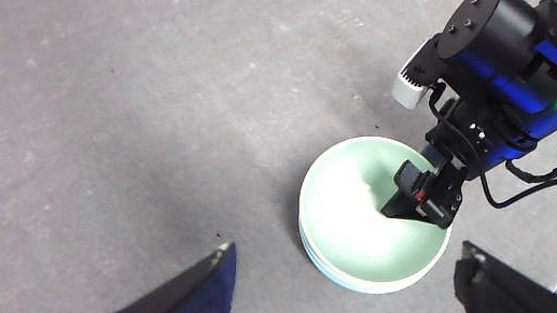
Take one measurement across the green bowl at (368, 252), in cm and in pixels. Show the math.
True size ~ 14.8 cm
Edges: (350, 139), (390, 292)
Size in pixels = sqrt((390 - 350)**2 + (292 - 139)**2) = 158 px
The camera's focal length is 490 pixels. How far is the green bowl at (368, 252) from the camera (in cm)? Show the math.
Distance = focal length * true size / size in pixels = 490 * 14.8 / 158 = 45.9 cm
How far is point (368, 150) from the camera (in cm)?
48.1
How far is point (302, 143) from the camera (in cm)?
55.2
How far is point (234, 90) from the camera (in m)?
0.577
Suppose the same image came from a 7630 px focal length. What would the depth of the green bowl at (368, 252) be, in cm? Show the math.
Distance = focal length * true size / size in pixels = 7630 * 14.8 / 158 = 714.7 cm
